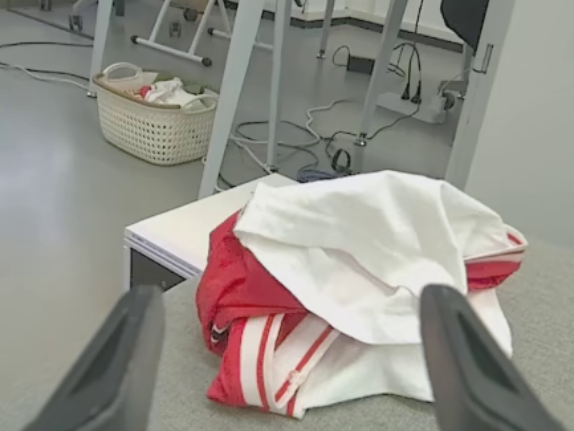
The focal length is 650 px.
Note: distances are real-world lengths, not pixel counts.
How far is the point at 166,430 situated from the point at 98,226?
1.004m

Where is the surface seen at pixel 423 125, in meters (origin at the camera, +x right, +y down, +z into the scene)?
(0.425, -0.280, 2.058)

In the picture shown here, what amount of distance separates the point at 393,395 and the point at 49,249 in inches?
37.49

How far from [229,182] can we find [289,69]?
108.3cm

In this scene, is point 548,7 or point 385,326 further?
point 548,7

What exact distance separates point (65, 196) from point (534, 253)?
106.1 centimetres

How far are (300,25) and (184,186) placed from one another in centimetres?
165.3

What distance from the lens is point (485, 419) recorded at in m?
0.075

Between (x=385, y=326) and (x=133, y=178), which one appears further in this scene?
(x=133, y=178)

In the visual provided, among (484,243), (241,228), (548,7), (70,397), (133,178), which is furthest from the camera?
(133,178)

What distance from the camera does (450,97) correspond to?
2.265m

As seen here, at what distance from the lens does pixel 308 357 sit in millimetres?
321

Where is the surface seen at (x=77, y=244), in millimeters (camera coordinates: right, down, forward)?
(-387, 54, 1174)

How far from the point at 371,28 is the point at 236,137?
4.977ft

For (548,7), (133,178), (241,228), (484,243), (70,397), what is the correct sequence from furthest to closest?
(133,178) → (548,7) → (484,243) → (241,228) → (70,397)

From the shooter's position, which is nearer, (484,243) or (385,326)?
(385,326)

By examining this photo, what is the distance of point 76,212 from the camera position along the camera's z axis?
1.275m

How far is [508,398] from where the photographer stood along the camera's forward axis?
0.077 metres

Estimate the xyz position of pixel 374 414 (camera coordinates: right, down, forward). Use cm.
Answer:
(4.3, 9.9, 31.5)

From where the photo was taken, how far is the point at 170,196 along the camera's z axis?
1.378 metres

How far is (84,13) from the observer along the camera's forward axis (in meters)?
2.557

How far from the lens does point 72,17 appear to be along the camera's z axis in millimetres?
2550

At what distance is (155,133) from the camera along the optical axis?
144.7 centimetres
